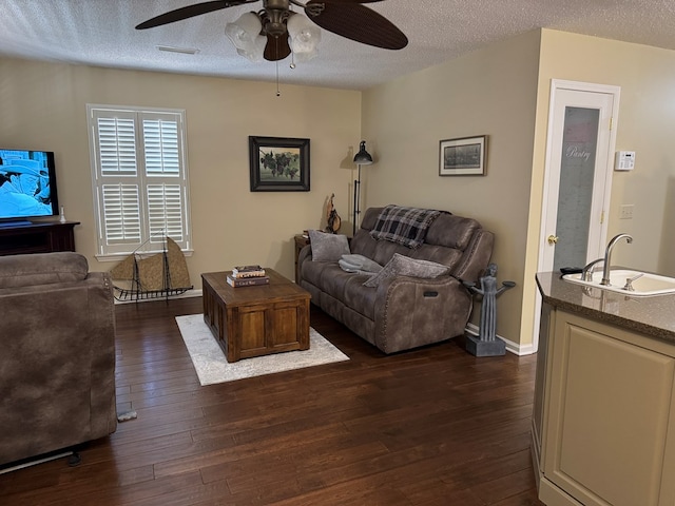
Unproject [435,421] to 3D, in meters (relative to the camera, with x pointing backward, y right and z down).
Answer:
(-2.66, 0.56, 0.97)

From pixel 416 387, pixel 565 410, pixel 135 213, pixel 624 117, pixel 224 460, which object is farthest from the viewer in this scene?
pixel 135 213

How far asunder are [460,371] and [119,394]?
2336mm

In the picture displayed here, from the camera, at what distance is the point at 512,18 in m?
3.15

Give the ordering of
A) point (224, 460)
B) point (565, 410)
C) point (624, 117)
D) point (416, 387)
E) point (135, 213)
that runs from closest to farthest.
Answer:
1. point (565, 410)
2. point (224, 460)
3. point (416, 387)
4. point (624, 117)
5. point (135, 213)

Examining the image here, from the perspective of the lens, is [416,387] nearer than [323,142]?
Yes

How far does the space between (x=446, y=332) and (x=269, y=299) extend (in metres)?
1.47

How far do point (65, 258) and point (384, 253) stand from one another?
311 cm

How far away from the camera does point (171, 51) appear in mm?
4055

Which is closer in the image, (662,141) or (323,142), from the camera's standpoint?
(662,141)

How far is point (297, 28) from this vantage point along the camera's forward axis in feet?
6.78

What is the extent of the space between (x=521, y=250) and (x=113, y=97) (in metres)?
4.34

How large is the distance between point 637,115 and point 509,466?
3.21 metres

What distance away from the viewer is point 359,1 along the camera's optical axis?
1.87m

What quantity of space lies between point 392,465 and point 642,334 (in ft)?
4.19

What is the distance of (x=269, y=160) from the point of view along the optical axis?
562 cm

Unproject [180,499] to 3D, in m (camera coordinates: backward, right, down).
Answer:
(-1.99, -0.68, 1.07)

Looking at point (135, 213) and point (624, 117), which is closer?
point (624, 117)

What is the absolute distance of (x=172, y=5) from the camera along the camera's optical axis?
9.84 feet

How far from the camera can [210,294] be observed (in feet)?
13.1

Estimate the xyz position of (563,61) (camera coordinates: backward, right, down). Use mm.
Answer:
(-3441, 1694, -1433)

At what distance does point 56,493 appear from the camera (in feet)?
6.61

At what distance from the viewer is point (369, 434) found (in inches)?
98.7
